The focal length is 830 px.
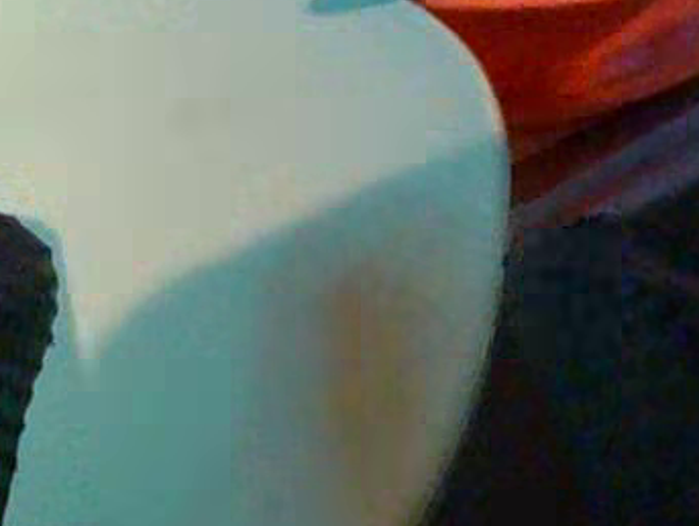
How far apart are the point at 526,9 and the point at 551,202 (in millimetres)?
65

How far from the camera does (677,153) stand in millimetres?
271

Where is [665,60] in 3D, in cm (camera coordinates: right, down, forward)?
(9.7, -6.3, 26.2)

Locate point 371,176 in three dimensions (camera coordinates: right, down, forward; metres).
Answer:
(0.004, -0.017, 0.159)

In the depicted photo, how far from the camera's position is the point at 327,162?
165 mm

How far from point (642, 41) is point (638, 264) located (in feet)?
0.65

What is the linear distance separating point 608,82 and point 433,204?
134 mm

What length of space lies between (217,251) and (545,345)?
0.241 ft

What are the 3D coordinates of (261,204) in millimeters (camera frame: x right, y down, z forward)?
(-17, -12, 159)

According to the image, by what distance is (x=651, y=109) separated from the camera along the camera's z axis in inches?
11.17

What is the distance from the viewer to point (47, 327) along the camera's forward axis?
0.09 m

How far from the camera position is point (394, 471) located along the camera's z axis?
0.11 meters

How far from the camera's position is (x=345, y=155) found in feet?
0.54

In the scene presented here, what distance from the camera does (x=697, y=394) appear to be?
7.5 centimetres

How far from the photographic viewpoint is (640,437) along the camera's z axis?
82 mm

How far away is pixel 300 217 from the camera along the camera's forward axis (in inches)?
6.05
